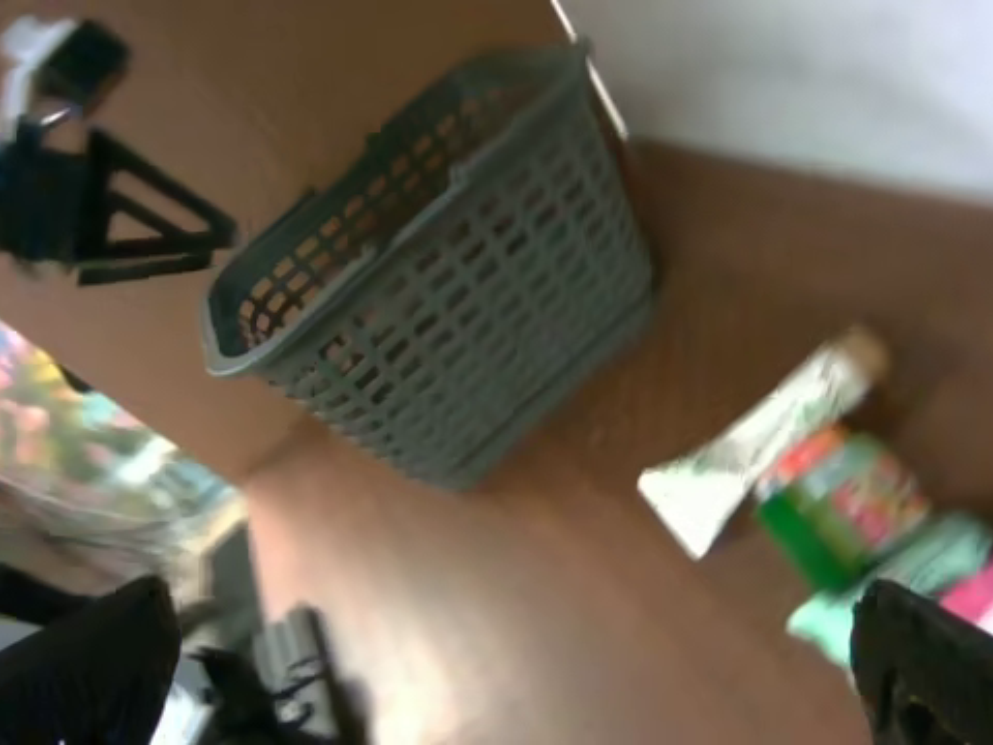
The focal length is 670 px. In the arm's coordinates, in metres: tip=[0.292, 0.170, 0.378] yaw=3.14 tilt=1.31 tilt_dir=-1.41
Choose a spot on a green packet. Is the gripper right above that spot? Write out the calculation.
Green packet: at (948, 551)
Where the gripper would land: below the image
Gap right in the image ≈ 0.089 m
Gap up in the image ≈ 0.166 m
Image right, in the arm's axes = (cos(yaw), sin(yaw)) = (cos(3.14), sin(3.14)) = (-1.000, 0.002)
Image up, in the arm's axes = (-sin(yaw), cos(yaw)) = (-0.002, -1.000)
Move = gap right × image right + gap up × image up = 0.089 × (-1.000, 0.002) + 0.166 × (-0.002, -1.000) = (-0.089, -0.166) m
Target = tip + move = (0.292, 0.170) + (-0.089, -0.166) = (0.203, 0.004) m
Length of the move = √((-0.089)² + (-0.166)²) = 0.188 m
Lined up (within 0.02 m)? 0.188 ≥ 0.02, so no
